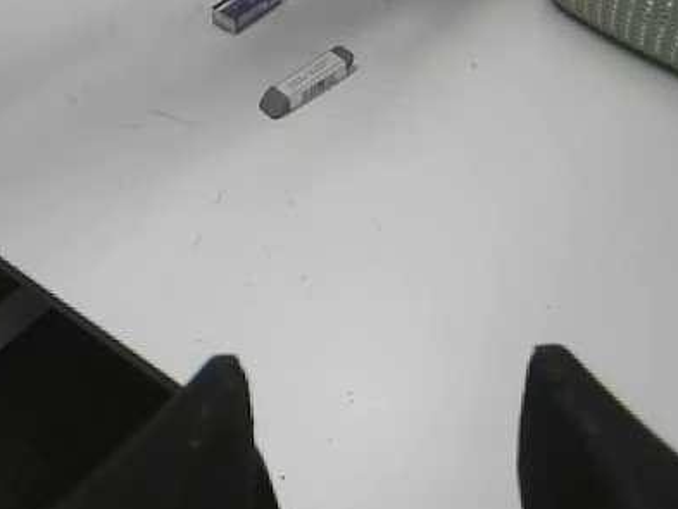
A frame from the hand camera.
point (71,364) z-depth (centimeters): 121
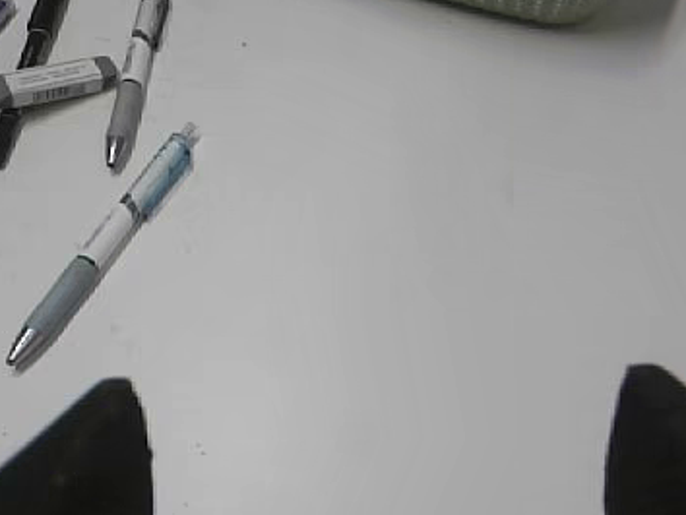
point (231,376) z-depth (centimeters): 38
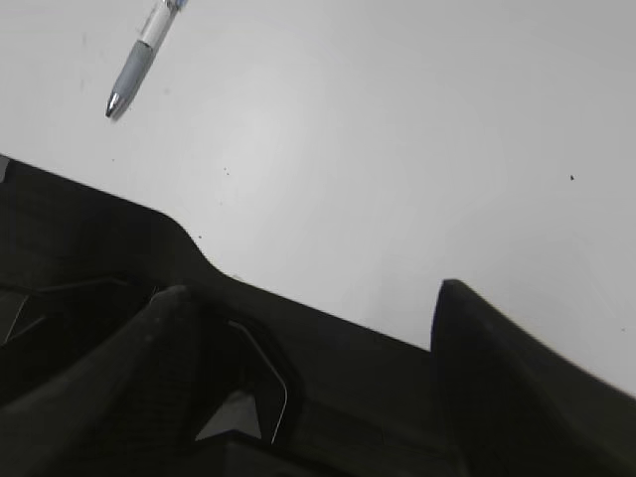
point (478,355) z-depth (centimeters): 9
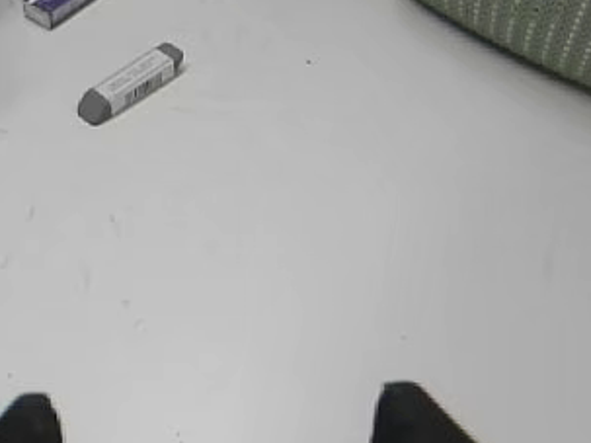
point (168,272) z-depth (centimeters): 42
